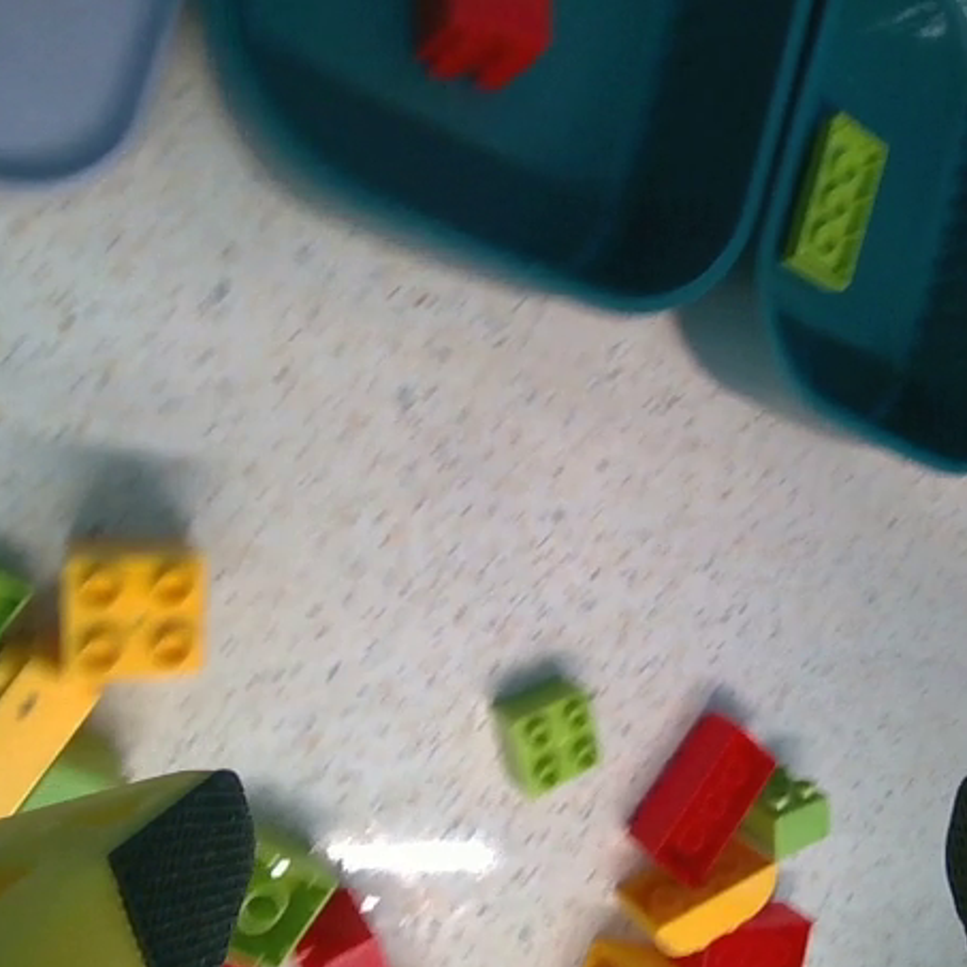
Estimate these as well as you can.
Which way, left or right, should the green brick seen at (788,820) be dragged across the image to reach the green lego seen at (547,726)?
=> left
Which way must the red lego seen at (718,773) move to reach the green lego seen at (547,726), left or right?
=> left
if the fingers only open to 18 millimetres, is the green lego seen at (547,726) too wide for them?
=> yes
Is the width of the green brick seen at (788,820) under 20 millimetres?
=> no
Would a 21 millimetres gap between the fingers be too small for the red lego seen at (718,773)?
=> yes
